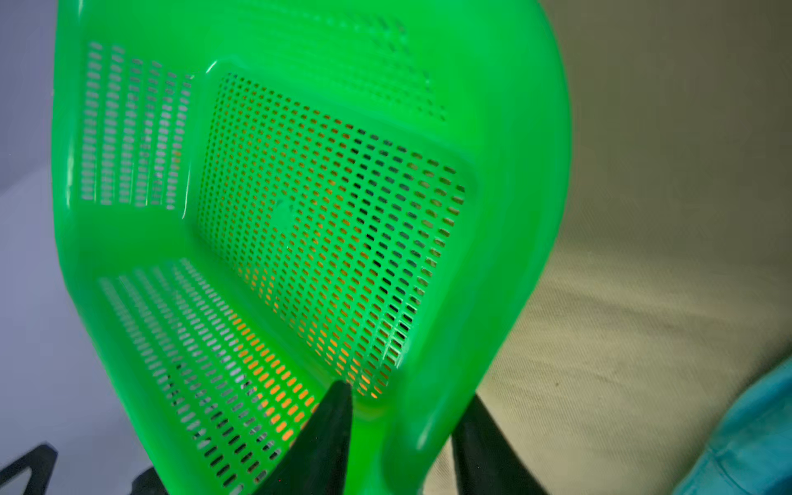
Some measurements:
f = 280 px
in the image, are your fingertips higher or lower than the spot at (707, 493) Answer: higher
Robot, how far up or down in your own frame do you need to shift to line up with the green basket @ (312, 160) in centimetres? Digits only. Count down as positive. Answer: -4.9
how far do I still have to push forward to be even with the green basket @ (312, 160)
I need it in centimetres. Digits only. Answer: 13.7
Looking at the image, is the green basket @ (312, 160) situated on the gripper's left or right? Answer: left
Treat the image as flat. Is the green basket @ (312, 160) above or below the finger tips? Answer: above
